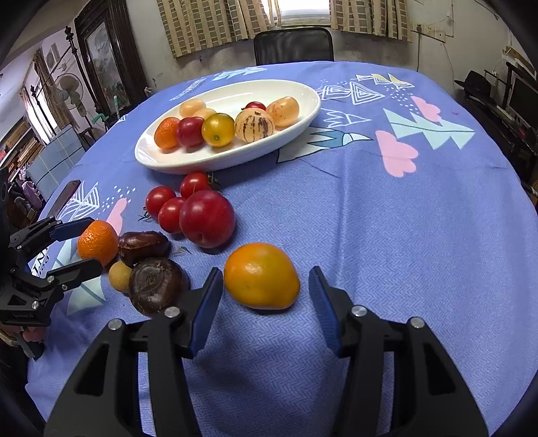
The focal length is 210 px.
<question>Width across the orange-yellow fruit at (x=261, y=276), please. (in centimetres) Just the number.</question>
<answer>3.9</answer>
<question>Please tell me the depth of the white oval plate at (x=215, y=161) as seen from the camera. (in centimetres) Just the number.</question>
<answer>16.4</answer>
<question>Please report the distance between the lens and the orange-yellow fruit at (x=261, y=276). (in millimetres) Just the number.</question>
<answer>96</answer>
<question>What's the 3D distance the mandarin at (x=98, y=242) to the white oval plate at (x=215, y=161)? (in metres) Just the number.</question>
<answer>0.129</answer>
